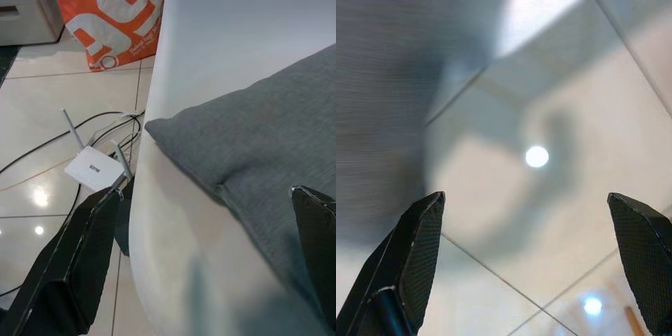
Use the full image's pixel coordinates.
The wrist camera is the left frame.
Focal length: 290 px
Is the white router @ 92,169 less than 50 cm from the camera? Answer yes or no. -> No
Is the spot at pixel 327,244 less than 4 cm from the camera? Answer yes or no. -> No
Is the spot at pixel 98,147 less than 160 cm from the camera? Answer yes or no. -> Yes
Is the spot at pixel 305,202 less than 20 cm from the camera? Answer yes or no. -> Yes
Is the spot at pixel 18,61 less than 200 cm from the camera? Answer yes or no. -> Yes
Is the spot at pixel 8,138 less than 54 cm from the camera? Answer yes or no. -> No
